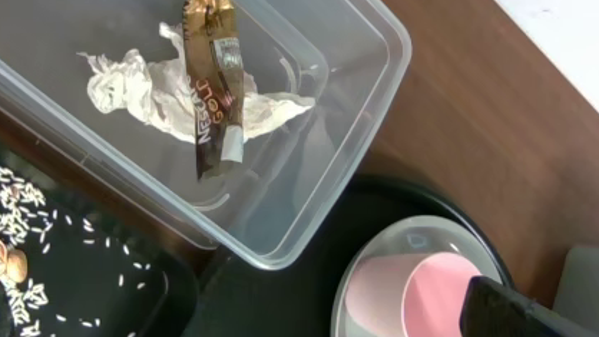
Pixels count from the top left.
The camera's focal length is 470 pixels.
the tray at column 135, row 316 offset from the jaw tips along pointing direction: 15.8 cm.
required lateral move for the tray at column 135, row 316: Left.
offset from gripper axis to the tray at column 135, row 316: 7.1 cm left and 17.2 cm down.
